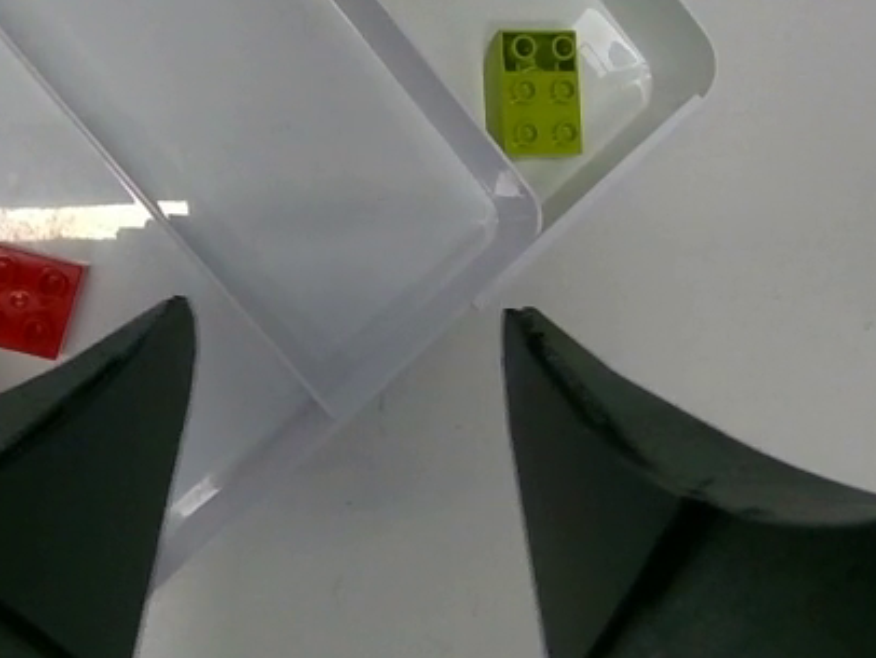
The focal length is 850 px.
[INFO] the red brick at pixel (20, 300) camera depth: 0.269 metres
[INFO] the red brick at pixel (20, 300) horizontal side vs hand: Left
